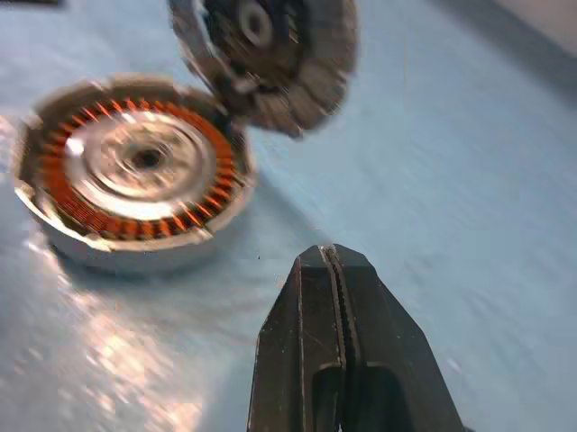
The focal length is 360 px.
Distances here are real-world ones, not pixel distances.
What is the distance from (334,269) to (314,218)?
0.12 meters

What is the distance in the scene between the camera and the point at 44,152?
14.6 cm

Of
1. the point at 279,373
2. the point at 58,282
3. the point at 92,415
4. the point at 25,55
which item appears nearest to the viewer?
the point at 279,373

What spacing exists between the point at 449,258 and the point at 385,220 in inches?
1.78

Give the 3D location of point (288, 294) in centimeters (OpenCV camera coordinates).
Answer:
(0.1, 1.7, 7.7)

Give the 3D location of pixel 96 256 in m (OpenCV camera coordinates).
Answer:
(-0.073, 0.016, 0.138)

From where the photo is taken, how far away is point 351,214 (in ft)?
0.69

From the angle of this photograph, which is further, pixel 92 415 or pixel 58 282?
pixel 58 282

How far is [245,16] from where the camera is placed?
13.6 centimetres

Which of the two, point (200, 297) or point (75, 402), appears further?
point (200, 297)

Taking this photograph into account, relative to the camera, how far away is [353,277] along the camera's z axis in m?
0.08

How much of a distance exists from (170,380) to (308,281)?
0.10 metres

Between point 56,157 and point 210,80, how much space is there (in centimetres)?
7.5

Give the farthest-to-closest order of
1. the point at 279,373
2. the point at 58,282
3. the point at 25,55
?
the point at 25,55 → the point at 58,282 → the point at 279,373

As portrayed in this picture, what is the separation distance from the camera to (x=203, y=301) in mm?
158

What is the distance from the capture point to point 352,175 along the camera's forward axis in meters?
0.23

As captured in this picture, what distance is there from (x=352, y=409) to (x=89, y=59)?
0.803 ft

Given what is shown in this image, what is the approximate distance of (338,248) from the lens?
93 mm

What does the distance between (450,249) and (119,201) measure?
7.39 inches

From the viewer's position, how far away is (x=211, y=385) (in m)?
0.14

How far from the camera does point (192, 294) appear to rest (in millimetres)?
159

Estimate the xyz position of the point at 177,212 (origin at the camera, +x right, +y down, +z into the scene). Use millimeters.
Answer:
(-45, -1, 150)

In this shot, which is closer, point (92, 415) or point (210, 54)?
point (92, 415)
